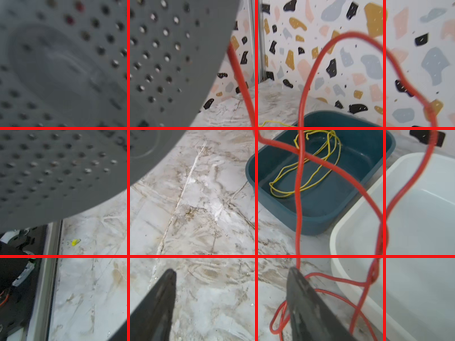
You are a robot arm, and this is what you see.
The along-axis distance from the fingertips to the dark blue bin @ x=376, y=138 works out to 10.6 in.
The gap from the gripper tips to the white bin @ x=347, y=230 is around 9.1 in.
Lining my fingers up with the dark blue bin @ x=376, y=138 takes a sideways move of 10.5 in right.
